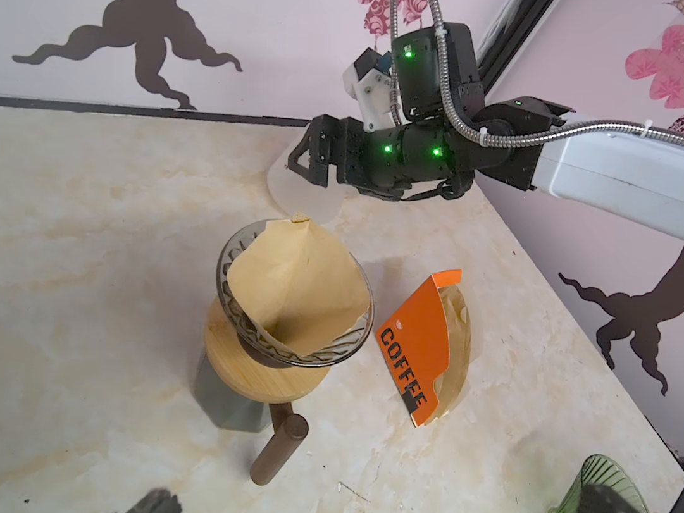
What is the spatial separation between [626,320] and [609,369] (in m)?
0.10

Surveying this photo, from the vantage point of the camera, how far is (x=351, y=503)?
0.38m

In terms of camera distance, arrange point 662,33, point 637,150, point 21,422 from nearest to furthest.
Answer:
point 637,150 < point 21,422 < point 662,33

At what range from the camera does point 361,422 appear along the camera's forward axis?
430mm

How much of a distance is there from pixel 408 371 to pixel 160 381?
0.807 ft

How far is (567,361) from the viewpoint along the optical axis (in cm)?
62.7

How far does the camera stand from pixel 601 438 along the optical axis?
559 millimetres

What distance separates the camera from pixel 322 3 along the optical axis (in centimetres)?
62.2

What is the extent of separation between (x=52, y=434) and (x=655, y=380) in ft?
2.73

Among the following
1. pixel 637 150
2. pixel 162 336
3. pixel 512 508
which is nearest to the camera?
pixel 637 150

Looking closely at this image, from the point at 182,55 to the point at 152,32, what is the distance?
43mm

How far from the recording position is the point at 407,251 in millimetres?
623

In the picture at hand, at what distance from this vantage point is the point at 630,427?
598mm

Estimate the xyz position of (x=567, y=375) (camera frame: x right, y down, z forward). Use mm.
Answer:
(343, 168, 608)

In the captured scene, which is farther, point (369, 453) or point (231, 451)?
point (369, 453)

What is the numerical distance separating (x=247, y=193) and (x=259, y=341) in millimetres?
332

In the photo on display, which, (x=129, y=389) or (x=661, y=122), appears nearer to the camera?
(x=129, y=389)

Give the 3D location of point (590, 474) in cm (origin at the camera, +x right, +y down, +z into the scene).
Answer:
(26.6, 21.7, 42.2)

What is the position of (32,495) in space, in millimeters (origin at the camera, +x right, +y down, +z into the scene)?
(-210, 153, 302)

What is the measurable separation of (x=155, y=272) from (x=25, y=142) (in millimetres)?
188

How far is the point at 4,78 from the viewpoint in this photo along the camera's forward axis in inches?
19.87

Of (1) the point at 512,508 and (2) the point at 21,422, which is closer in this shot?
(2) the point at 21,422

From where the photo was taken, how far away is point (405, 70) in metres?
0.38
